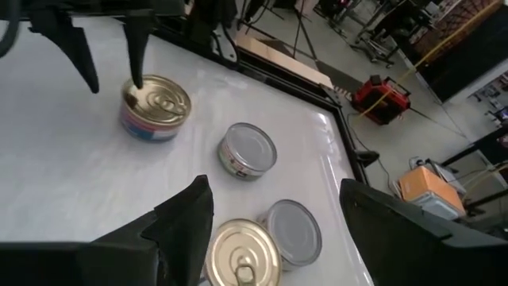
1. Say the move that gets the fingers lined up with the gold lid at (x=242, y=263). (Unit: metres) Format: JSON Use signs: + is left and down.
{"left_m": 0.025, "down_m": 0.145}
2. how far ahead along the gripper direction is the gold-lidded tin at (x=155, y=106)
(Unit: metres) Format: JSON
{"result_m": 0.219}
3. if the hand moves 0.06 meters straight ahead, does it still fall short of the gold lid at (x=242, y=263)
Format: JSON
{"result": true}
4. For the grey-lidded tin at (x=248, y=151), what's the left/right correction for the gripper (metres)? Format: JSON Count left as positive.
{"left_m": 0.024}
